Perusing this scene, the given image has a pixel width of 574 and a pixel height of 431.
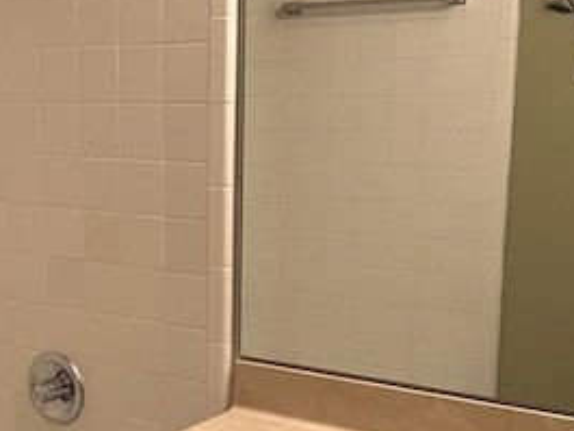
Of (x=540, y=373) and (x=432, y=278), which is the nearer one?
(x=540, y=373)

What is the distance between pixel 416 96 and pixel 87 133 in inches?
27.2

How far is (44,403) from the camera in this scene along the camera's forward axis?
222 cm

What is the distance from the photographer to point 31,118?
7.19 feet

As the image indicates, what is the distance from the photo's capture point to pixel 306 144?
88.5 inches

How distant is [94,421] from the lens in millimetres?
2194

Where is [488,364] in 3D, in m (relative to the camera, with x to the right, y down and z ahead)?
(0.36, 0.27, 1.91)

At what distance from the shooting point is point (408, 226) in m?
2.26

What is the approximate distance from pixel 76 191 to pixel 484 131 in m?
0.83

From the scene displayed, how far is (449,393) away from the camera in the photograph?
1846 mm

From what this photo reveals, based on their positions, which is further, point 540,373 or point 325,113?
point 325,113

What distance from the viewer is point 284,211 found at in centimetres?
218

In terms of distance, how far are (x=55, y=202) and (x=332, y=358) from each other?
0.67 m

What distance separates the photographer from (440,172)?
2202 millimetres

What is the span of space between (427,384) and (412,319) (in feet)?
0.80

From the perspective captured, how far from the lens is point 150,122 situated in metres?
2.05

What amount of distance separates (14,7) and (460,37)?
0.92 metres

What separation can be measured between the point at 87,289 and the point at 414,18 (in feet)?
2.91

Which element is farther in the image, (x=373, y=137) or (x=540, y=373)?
(x=373, y=137)

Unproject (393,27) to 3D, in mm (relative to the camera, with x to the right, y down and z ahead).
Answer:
(216, -389, 2270)

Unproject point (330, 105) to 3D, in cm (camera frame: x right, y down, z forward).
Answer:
(9, -23, 227)
